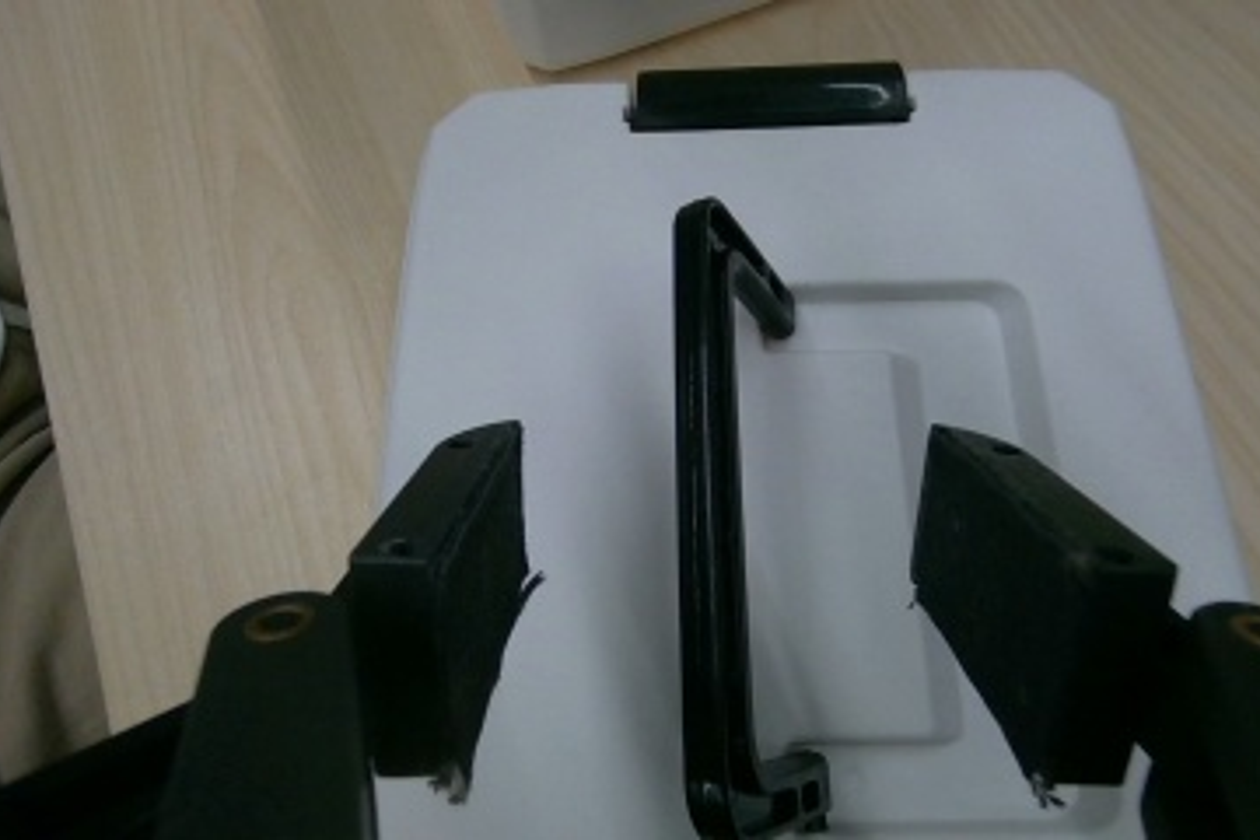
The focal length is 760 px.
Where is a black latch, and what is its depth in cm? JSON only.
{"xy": [768, 96], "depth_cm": 18.8}
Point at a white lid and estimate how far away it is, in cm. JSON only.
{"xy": [554, 264], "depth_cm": 17.8}
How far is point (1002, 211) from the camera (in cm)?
17.7
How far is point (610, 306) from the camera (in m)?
0.174
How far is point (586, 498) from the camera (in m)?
0.160
